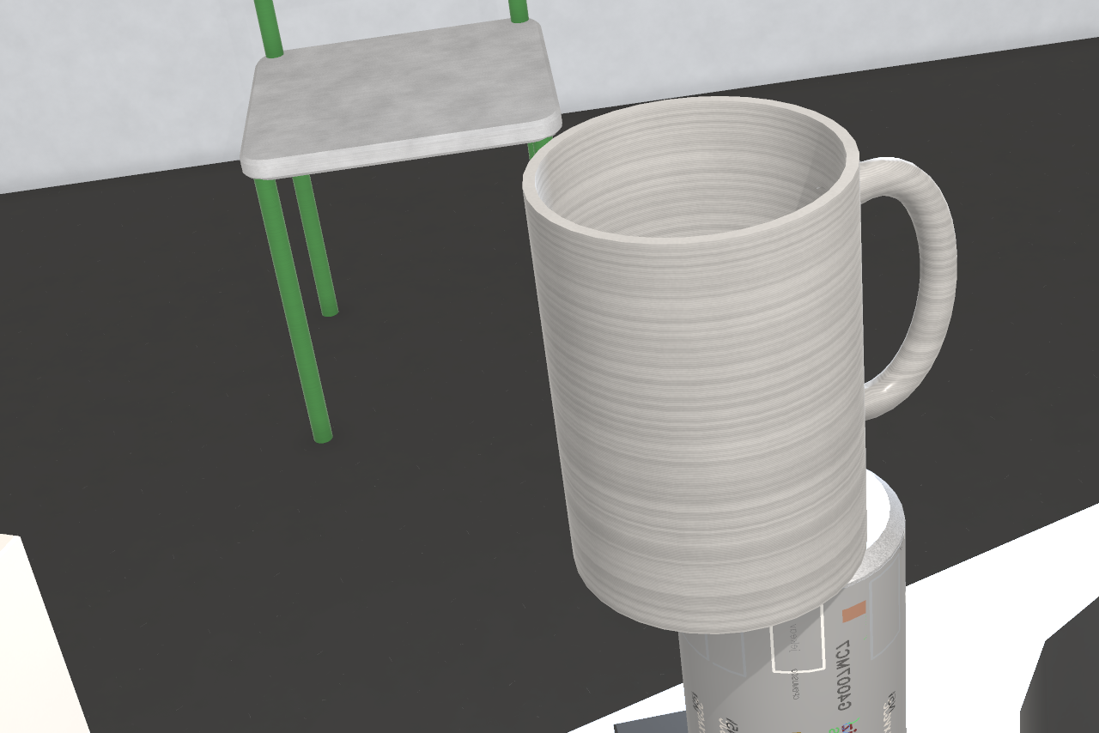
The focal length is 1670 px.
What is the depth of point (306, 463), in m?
2.433
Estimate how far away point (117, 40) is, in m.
3.246
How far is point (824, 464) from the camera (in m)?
0.411
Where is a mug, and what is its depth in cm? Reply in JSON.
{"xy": [719, 351], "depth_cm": 38.2}
